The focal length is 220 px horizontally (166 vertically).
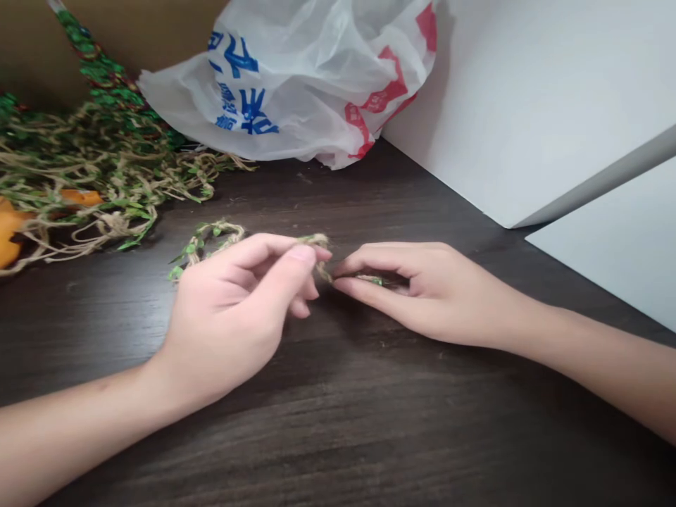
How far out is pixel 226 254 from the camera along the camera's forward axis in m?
0.117

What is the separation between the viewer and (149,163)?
26.7cm

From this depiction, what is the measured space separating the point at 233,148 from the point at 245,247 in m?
0.267

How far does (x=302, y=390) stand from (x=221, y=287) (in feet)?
0.382

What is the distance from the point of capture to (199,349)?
0.312ft

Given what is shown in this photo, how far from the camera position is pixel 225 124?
0.784ft

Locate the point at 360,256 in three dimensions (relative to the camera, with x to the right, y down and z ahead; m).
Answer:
(0.015, 0.003, 0.166)

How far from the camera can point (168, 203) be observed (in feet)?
0.841

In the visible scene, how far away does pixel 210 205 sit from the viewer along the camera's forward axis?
0.262m

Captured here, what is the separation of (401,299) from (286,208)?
19.6cm

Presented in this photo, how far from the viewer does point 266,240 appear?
0.425 feet

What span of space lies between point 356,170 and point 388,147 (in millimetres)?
107

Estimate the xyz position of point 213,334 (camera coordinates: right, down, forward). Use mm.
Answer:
(-58, 50, 97)

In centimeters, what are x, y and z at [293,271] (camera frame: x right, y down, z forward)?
(-2.5, 1.3, 12.0)

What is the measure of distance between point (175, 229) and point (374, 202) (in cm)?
24.5

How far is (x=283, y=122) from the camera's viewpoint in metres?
0.266

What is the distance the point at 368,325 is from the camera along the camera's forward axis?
0.619ft

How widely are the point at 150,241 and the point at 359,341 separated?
249 millimetres
